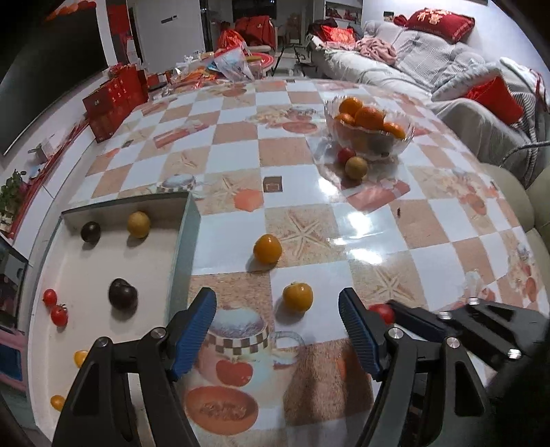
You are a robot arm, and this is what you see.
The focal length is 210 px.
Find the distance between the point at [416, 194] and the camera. 8.4in
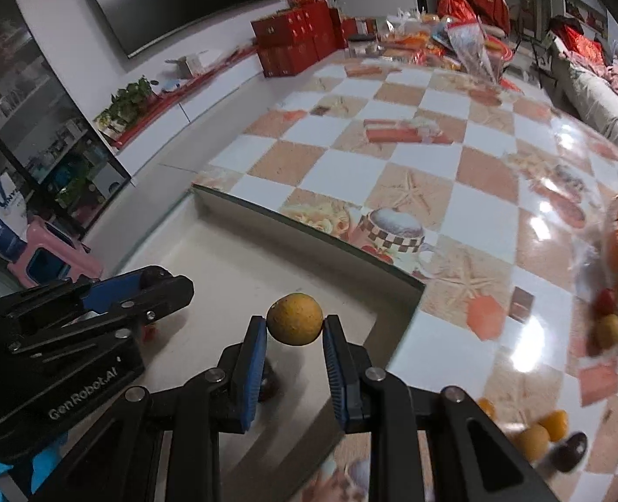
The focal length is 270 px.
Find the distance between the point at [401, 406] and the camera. 2.5in
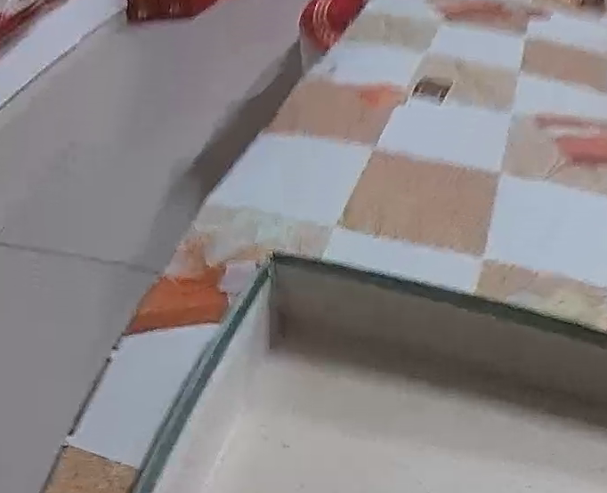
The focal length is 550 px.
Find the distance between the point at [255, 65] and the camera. 64.1in
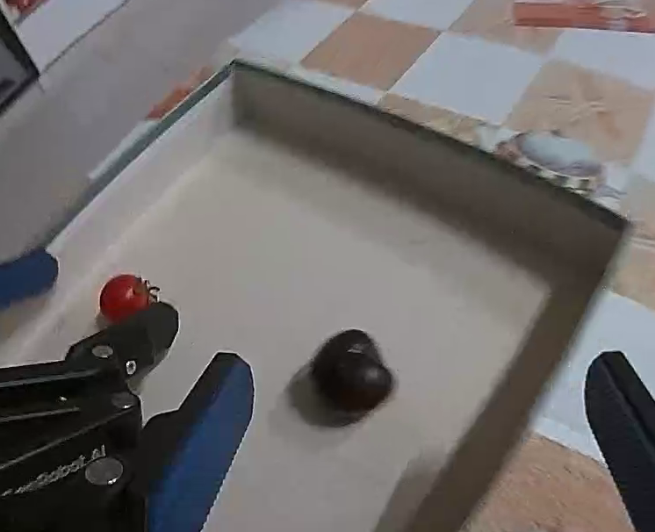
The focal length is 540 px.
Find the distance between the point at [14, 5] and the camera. 51.9in
